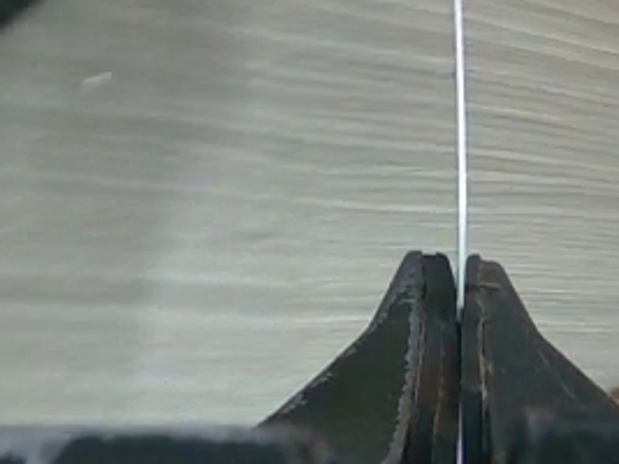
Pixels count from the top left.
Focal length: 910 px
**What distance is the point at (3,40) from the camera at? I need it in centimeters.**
25.2cm

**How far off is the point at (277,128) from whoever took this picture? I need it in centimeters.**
28.2cm

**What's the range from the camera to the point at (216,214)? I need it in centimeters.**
27.5cm

